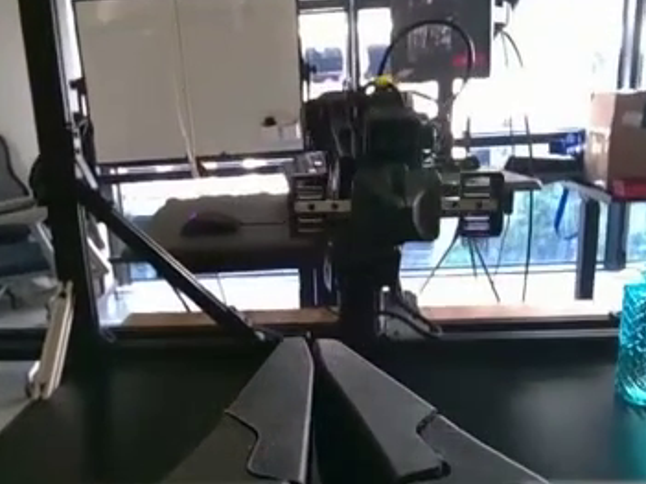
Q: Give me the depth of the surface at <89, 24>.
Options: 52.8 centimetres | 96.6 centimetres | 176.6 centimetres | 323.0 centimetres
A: 323.0 centimetres
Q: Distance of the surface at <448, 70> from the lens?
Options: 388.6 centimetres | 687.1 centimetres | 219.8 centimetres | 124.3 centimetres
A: 124.3 centimetres
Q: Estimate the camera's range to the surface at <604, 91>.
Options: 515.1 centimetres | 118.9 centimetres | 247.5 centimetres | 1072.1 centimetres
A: 247.5 centimetres
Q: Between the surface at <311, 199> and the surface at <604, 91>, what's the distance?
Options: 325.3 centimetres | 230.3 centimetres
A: 230.3 centimetres
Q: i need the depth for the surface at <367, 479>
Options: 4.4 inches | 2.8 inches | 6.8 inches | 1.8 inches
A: 2.8 inches
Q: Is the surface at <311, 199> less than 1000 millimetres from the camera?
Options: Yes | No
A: Yes
